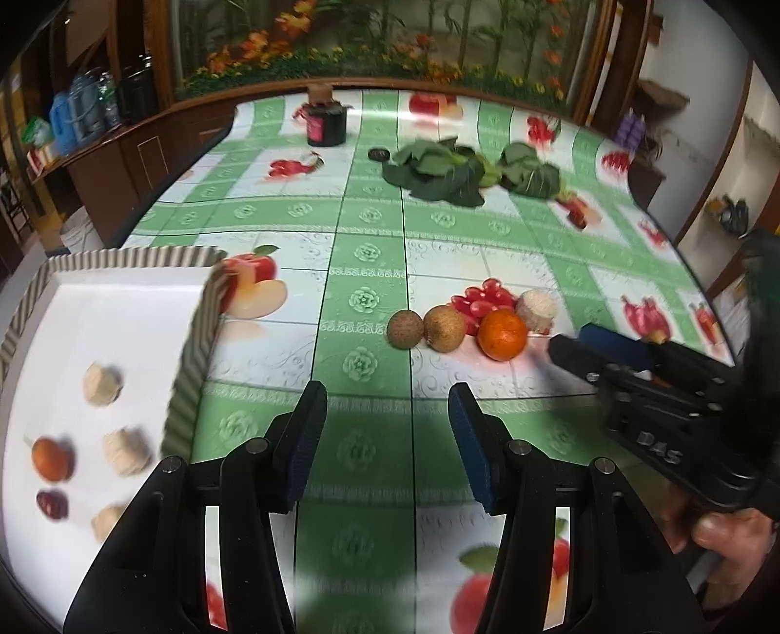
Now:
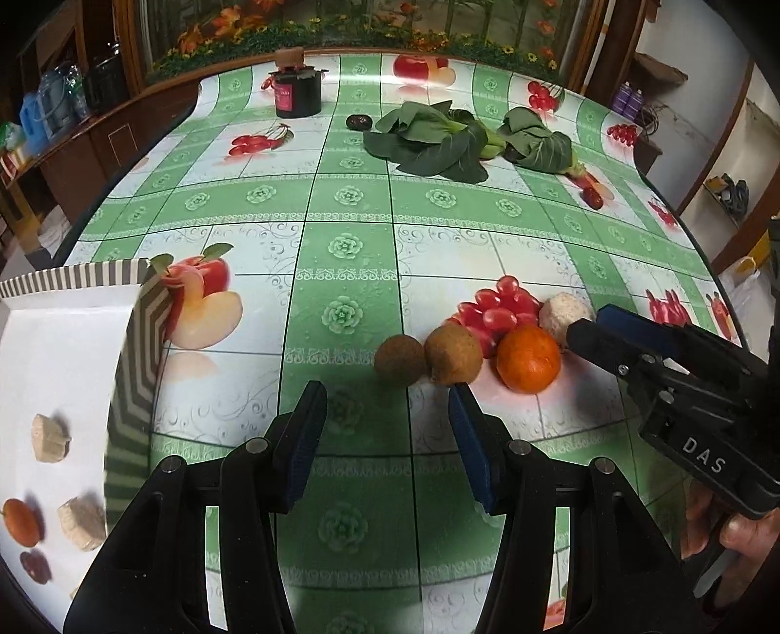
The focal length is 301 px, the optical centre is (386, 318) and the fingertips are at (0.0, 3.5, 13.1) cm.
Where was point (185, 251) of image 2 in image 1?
[238, 249]
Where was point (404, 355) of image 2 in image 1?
[408, 324]
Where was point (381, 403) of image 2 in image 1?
[390, 360]
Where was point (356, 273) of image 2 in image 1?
[375, 272]
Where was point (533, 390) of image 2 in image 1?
[505, 356]
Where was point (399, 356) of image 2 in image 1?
[405, 324]
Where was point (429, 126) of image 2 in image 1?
[436, 159]
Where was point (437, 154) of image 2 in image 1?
[441, 184]
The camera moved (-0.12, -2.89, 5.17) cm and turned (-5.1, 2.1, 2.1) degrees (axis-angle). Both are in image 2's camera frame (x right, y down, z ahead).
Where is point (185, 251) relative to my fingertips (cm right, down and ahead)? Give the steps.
Same point in image 1: (238, 249)
Lens distortion: too large to triangulate
Depth: about 16.8 cm
Right of the camera: about -13.7 cm
Down from the camera: about -4.6 cm
From the fingertips = (right, down, depth) - fingertips = (-13.7, -4.6, 16.8) - (0.0, 3.5, 13.1) = (-13.7, -8.1, 3.7) cm
Between the fingers? no
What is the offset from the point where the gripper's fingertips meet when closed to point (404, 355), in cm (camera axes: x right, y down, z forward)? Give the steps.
Same point in image 1: (408, 324)
Lens distortion: small
Corrected for the turn = (408, 324) rotated by (5.1, -2.1, -2.1) degrees = (397, 297)
Disparity in y = 297 - 355 = -58 px
Pixels from centre = 297 - 318 = -21 px
Depth = (focal length * move down - pixels from centre * move ahead) / disparity = (301 * (-2.89) - (-21) * 5.17) / (-58) = (-869.89 - (-108.57)) / (-58) = -761.32 / (-58) = 13.1 cm
Right of the camera = (x - centre x) * depth / focal length = (404 - 386) * 13.1 / 301 = 0.8 cm
Down from the camera = (y - centre y) * depth / focal length = (355 - 318) * 13.1 / 301 = 1.6 cm
From the fingertips = (right, down, depth) - fingertips = (0.8, 1.6, 13.1) - (0.0, 3.5, 13.1) = (0.8, -1.9, 0.0) cm
Between the fingers? maybe
